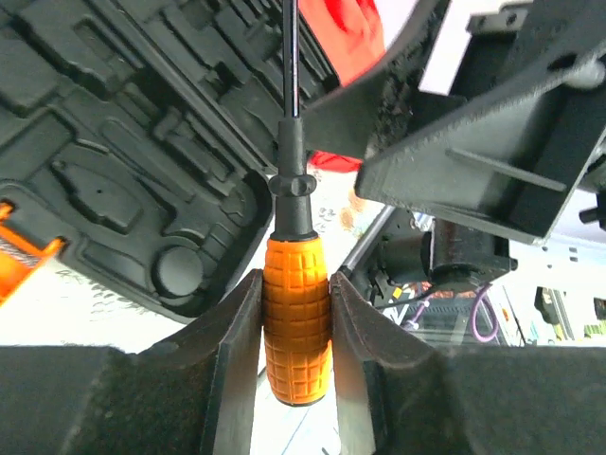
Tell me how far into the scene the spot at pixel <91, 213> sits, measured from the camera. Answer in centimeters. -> 22.7cm or so.
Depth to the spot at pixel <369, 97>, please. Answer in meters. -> 0.208m from the camera.
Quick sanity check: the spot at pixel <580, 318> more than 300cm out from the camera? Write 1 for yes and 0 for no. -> 0
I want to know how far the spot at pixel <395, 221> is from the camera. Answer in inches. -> Maybe 20.1in.
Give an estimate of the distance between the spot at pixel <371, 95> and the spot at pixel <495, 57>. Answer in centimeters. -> Estimated: 6.8cm.
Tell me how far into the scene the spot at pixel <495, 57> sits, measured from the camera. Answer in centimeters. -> That's 19.7cm.
